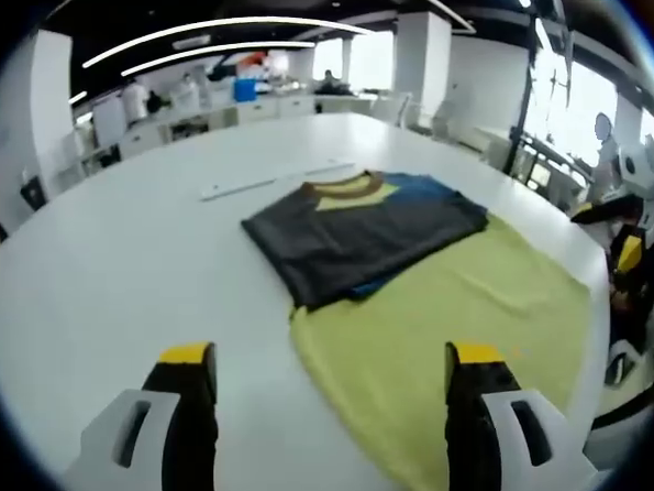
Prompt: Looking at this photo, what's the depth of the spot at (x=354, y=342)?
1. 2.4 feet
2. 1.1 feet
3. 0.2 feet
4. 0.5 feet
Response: 4

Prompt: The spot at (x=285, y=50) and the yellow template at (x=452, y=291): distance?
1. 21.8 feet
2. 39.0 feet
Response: 1

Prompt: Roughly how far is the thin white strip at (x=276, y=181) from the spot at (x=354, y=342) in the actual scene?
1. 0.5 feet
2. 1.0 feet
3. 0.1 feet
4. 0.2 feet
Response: 2

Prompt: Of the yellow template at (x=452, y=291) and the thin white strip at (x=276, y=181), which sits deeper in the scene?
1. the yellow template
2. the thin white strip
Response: 2

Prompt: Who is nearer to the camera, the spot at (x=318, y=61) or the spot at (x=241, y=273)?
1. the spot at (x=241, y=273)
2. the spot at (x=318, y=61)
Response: 1

